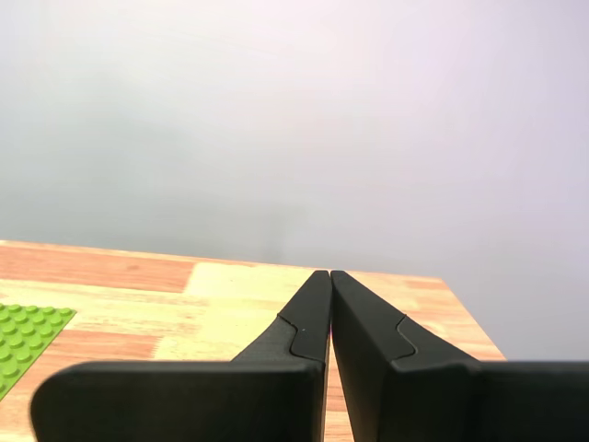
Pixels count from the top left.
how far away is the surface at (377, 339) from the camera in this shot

Approximately 2.6 inches.

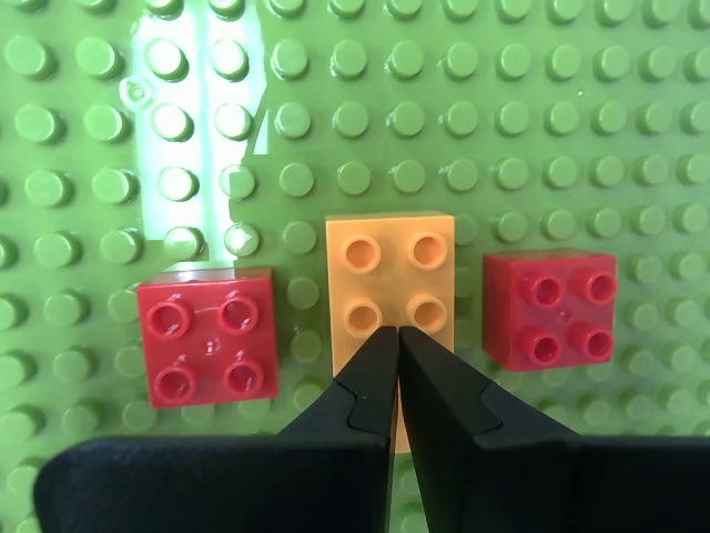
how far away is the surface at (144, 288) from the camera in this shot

Approximately 4.2 inches.

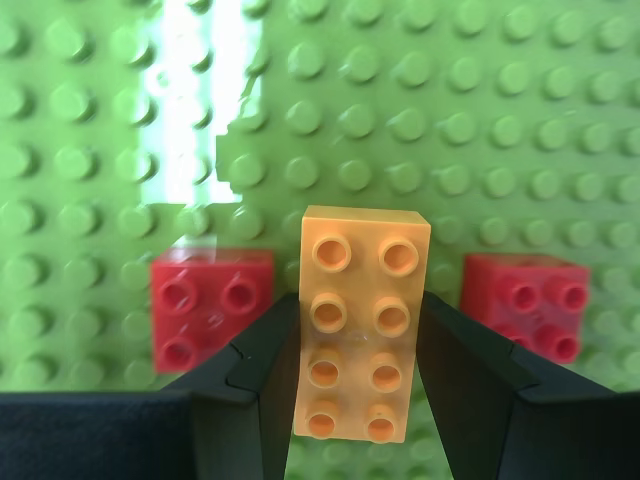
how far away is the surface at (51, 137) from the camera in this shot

Approximately 4.5 inches.

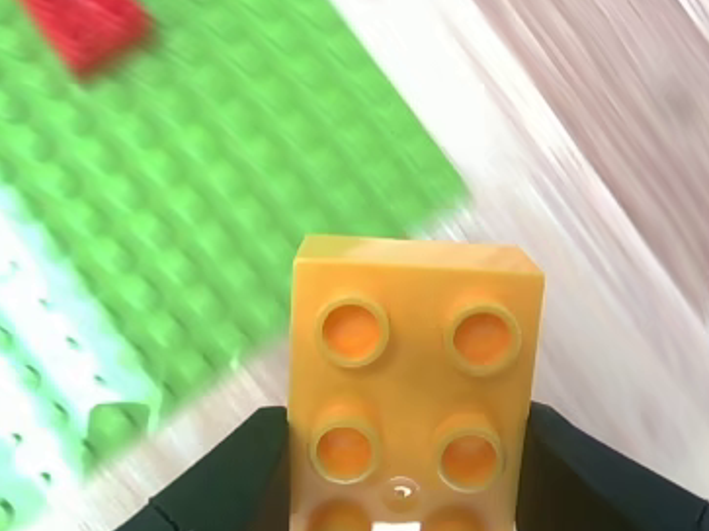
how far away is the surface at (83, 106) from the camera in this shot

Approximately 10.8 inches.

